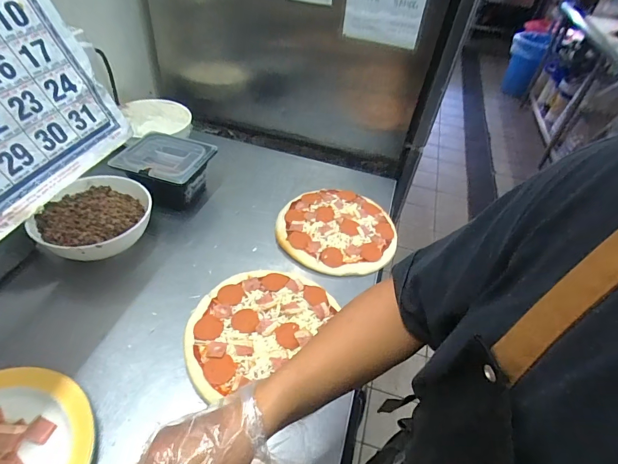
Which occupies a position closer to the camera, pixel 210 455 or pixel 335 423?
pixel 210 455

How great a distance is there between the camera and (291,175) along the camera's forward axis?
98.6 cm

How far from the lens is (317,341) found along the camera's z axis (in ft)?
1.258

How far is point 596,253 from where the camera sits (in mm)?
207

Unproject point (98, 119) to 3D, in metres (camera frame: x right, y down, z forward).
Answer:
(-0.277, -0.148, 0.485)

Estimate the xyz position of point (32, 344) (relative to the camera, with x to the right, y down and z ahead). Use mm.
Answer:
(-496, 201, 660)

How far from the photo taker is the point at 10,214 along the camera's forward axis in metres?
0.388

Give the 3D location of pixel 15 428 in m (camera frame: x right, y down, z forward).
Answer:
(-0.370, 0.247, 0.464)

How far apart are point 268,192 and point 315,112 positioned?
33.9cm

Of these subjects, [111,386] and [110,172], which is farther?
[110,172]

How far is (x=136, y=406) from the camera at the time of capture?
513 millimetres

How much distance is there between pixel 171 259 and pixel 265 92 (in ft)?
2.061

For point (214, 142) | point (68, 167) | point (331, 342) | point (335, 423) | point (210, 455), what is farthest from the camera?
point (214, 142)

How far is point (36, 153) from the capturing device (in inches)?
16.52

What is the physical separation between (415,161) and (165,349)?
0.806 metres

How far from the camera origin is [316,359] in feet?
1.216

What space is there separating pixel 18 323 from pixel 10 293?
2.24 inches

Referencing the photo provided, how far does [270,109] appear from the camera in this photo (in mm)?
1093

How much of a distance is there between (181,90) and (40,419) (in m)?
0.867

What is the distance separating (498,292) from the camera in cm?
26.8

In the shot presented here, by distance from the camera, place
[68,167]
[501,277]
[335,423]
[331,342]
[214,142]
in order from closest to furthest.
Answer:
1. [501,277]
2. [331,342]
3. [68,167]
4. [335,423]
5. [214,142]

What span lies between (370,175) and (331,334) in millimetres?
710

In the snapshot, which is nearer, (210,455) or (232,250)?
(210,455)
